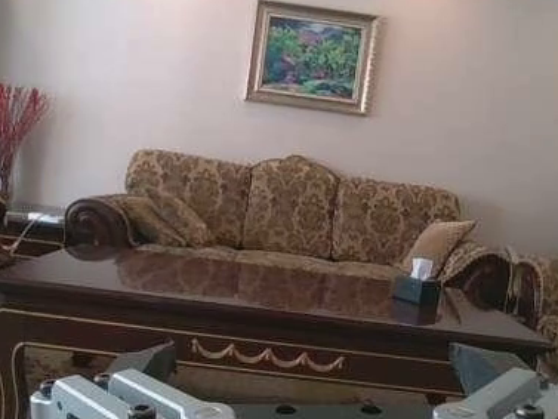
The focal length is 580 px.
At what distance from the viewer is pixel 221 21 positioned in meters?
3.695

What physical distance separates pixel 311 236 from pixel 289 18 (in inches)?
54.90

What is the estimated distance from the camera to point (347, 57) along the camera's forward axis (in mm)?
3697

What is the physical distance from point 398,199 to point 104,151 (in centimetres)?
188.5

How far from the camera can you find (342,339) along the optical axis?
1689 mm

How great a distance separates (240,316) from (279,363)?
0.188m

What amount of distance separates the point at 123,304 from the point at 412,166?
2514 millimetres

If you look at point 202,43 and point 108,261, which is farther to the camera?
point 202,43

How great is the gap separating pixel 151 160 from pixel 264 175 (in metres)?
0.675

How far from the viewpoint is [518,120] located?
3.717 metres

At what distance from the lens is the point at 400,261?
332.9 centimetres

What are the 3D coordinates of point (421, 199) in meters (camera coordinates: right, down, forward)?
(0.848, -0.061, 3.451)

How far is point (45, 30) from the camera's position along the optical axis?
369.8cm

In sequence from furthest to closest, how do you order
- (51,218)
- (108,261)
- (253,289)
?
(51,218)
(108,261)
(253,289)

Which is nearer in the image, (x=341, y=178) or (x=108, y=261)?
(x=108, y=261)

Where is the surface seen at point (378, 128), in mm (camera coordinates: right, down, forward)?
(638, -523, 3731)

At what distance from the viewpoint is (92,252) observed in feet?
7.318

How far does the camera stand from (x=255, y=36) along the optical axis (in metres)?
3.689

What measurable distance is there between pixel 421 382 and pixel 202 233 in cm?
164.8

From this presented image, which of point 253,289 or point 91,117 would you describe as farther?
point 91,117

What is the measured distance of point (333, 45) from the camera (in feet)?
12.114

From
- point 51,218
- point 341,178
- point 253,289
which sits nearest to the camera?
point 253,289

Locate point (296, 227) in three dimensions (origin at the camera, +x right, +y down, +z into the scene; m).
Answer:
(0.106, 0.106, 3.437)
